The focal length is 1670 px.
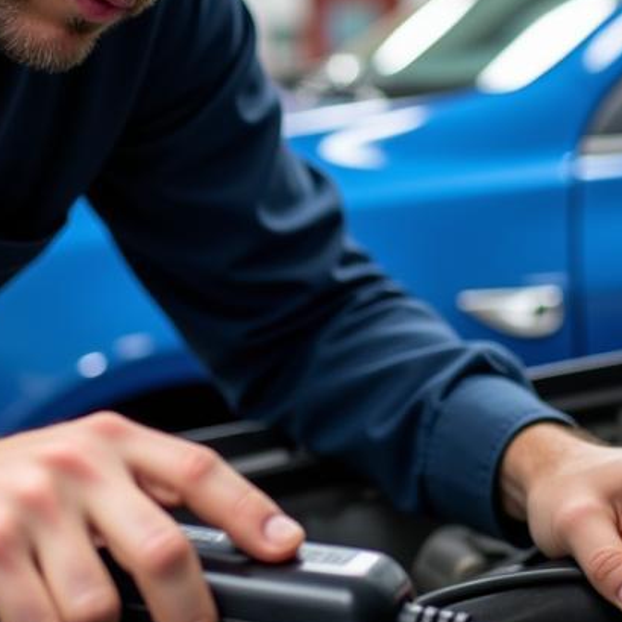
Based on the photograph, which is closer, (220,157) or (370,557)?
(370,557)

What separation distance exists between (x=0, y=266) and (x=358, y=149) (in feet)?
2.23

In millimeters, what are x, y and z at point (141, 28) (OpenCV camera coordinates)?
(-160, -268, 1568)

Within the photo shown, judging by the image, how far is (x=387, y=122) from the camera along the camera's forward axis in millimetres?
2238

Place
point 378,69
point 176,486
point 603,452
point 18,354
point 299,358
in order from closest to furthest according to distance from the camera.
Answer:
point 176,486 < point 603,452 < point 299,358 < point 18,354 < point 378,69

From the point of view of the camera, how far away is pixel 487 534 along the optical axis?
55.7 inches

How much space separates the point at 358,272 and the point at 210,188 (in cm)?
17

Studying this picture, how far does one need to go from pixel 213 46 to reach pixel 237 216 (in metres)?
0.17

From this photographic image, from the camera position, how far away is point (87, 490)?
850mm

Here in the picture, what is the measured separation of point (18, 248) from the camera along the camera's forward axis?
1638 mm

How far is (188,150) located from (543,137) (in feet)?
2.25

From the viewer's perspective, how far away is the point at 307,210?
1.68 metres

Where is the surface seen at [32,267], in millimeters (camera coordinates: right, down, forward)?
(-341, -53, 2043)

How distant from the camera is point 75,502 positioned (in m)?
0.85

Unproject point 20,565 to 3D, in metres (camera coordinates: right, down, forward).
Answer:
(-0.14, 0.13, 0.83)

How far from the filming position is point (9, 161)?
158 centimetres

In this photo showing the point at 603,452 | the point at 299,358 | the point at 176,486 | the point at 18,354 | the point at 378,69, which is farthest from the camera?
the point at 378,69

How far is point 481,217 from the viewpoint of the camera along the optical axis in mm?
2130

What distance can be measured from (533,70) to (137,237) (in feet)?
2.51

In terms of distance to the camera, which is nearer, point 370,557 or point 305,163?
point 370,557

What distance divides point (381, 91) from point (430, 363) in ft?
3.36

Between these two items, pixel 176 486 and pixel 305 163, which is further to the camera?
pixel 305 163

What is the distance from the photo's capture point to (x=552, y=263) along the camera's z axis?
2.12 meters
